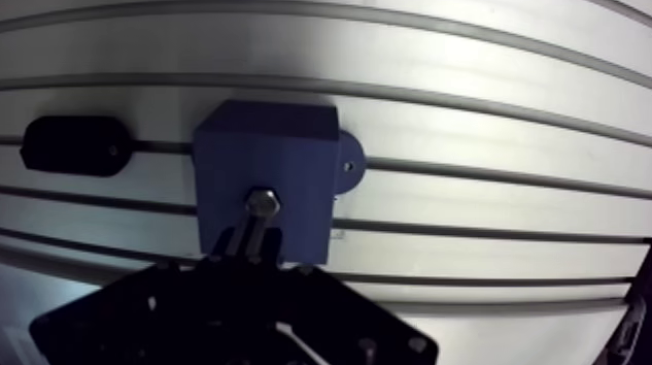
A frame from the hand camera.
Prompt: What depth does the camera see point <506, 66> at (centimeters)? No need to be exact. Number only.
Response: 24

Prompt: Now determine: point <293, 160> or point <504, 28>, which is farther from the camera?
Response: point <504, 28>

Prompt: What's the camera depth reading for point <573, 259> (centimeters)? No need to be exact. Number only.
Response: 31

